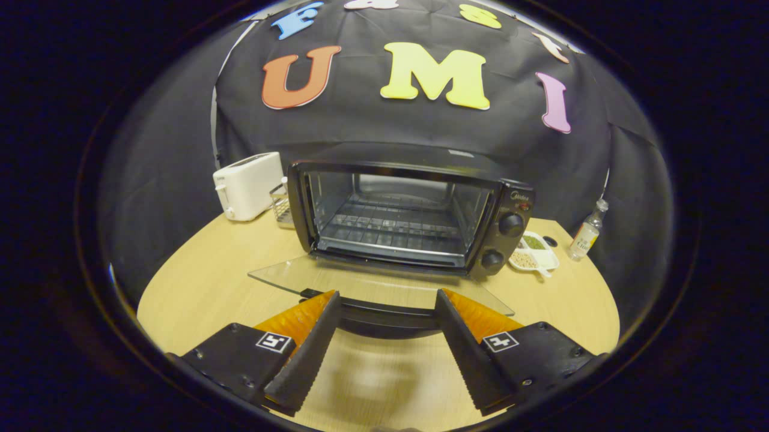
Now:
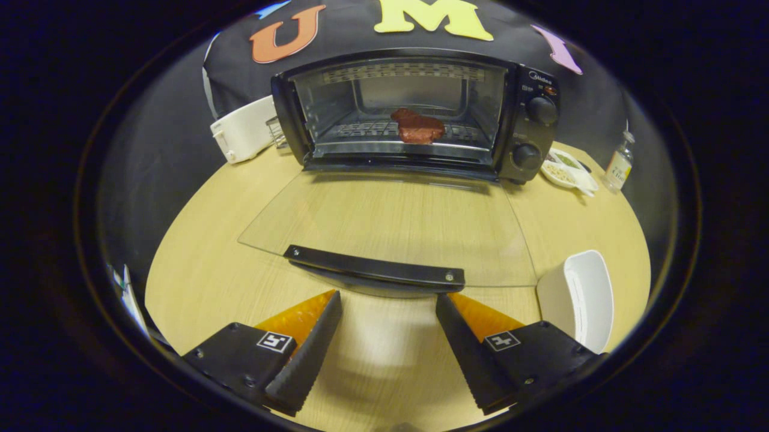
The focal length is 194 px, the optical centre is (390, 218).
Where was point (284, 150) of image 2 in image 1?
[284, 223]
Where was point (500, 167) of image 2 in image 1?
[471, 269]
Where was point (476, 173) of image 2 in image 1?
[451, 272]
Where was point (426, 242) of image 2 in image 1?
hidden
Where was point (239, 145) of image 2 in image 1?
[239, 204]
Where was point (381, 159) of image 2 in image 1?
[376, 259]
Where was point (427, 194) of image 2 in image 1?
[410, 289]
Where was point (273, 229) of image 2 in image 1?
[285, 308]
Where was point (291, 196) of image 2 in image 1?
[297, 278]
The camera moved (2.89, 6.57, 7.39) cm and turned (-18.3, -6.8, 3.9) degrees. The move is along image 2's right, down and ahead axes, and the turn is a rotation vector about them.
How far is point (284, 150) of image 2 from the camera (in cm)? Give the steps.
Same point in image 1: (284, 223)
Lens distortion: too large to triangulate
Estimated depth ≈ 36.1 cm
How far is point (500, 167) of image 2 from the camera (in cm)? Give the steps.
Same point in image 1: (471, 269)
Lens distortion: too large to triangulate
Estimated depth ≈ 20.9 cm
